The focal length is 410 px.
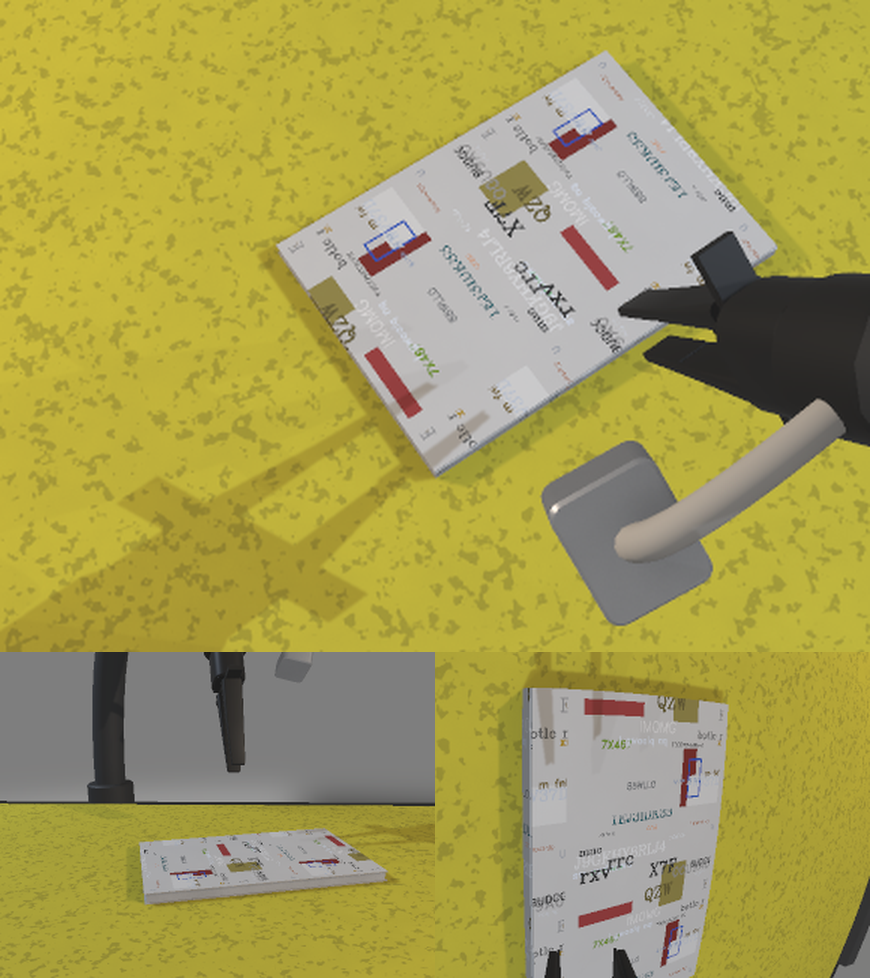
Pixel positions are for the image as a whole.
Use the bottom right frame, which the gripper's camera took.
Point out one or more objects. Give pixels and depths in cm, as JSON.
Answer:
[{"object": "book", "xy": [617, 839], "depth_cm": 26.5}]

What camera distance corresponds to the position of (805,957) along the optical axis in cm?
59.8

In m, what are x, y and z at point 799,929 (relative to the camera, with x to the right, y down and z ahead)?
(0.213, 0.156, 0.543)

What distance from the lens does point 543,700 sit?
209 mm

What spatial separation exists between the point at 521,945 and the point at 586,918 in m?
0.047

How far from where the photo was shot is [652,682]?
27.0cm

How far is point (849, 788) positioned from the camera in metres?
0.552

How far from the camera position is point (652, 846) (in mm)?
288

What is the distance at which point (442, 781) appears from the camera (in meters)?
0.191

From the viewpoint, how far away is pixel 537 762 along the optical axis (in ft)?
0.704

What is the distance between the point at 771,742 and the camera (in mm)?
383

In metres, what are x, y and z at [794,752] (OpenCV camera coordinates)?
(0.151, -0.065, 0.417)
